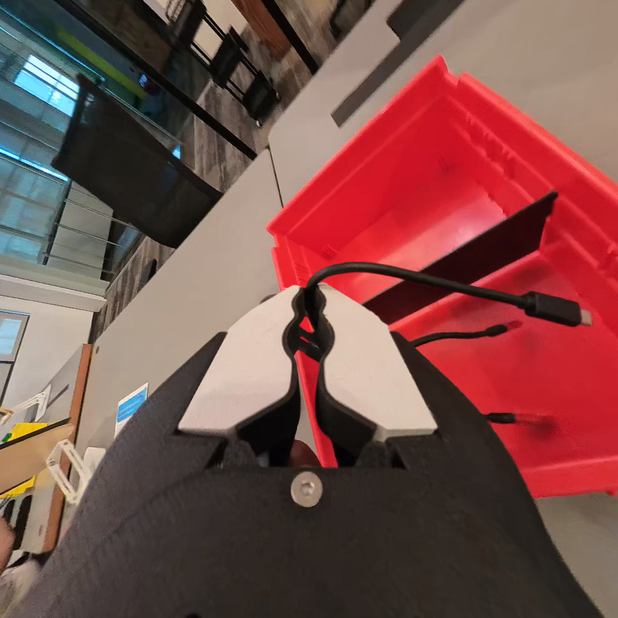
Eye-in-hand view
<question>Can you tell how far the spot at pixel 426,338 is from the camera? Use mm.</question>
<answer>221 millimeters</answer>
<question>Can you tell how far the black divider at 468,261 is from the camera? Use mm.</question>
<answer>195 millimeters</answer>
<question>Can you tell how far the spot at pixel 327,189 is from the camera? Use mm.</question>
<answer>278 millimeters</answer>
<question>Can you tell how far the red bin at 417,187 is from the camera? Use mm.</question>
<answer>295 millimeters</answer>
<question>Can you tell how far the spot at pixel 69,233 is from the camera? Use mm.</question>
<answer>4149 millimeters</answer>
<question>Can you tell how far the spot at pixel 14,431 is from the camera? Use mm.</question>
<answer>1296 millimeters</answer>
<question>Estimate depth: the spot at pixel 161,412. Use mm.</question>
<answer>67 millimeters</answer>
